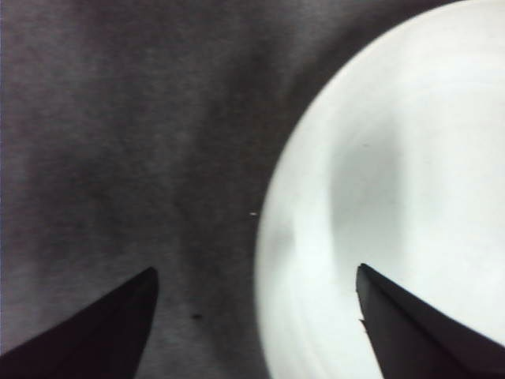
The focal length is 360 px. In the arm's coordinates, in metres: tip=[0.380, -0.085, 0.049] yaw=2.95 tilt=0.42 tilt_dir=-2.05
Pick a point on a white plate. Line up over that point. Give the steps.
White plate: at (388, 181)
Spot straight below the gripper: (258, 272)
Offset right in the image ≈ 0.060 m
Offset up in the image ≈ 0.034 m
Image right, in the arm's axes = (cos(yaw), sin(yaw)) = (cos(2.95), sin(2.95)) = (-0.982, 0.190)
Image up, in the arm's axes = (-sin(yaw), cos(yaw)) = (-0.190, -0.982)
Move = offset right · image right + offset up · image up = 0.060 · (-0.982, 0.190) + 0.034 · (-0.190, -0.982) = (-0.065, -0.022) m
Goal = tip + move = (0.380, -0.085) + (-0.065, -0.022) = (0.315, -0.107) m
Length of the move = √((-0.065)² + (-0.022)²) = 0.069 m
Already lined up (within 0.02 m)? 0.069 ≥ 0.02, so no
